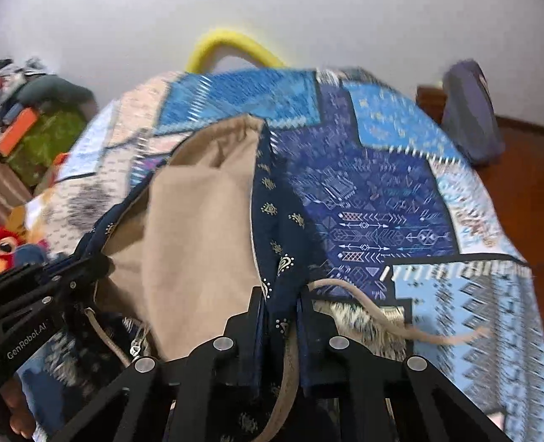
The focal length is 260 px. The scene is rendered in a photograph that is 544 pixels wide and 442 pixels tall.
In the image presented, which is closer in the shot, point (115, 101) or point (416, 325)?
point (416, 325)

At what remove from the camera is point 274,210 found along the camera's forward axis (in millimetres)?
154

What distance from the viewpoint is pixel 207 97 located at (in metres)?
0.359

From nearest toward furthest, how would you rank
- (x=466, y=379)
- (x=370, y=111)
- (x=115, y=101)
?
(x=466, y=379)
(x=370, y=111)
(x=115, y=101)

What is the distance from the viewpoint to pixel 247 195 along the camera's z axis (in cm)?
16.2

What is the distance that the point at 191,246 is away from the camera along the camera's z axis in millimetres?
144

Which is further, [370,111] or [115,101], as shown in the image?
[115,101]

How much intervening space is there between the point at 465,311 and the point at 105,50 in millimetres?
1554

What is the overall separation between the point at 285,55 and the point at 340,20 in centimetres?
29.3

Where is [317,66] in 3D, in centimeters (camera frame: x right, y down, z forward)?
(19.8, -69.0, 98.4)

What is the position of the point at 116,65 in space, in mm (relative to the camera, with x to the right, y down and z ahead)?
(-809, -806, 967)

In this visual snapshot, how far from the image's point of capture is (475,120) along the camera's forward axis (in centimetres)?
74.8

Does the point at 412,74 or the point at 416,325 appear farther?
the point at 412,74

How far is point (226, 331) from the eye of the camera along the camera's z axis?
0.083 meters

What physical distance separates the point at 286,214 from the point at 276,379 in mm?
95

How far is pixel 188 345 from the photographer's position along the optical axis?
120 millimetres

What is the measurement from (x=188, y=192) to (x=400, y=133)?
10.35 inches

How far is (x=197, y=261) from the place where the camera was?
140 mm

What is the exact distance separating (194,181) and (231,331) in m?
0.112

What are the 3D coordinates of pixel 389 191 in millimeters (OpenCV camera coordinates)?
(113, -29, 229)

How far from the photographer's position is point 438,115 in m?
0.448

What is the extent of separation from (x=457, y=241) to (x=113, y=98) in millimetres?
1598

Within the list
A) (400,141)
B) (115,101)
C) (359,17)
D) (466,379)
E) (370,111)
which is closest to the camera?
(466,379)
